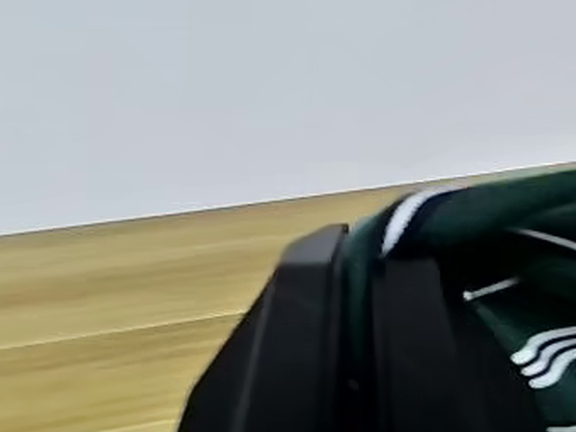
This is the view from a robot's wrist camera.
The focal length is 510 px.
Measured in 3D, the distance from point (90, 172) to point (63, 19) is 15.2 centimetres.
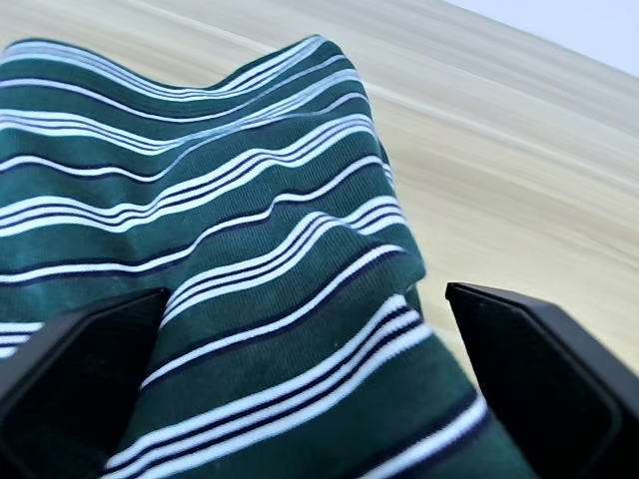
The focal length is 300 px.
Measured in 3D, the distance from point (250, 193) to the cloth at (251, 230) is 1.7 centimetres.
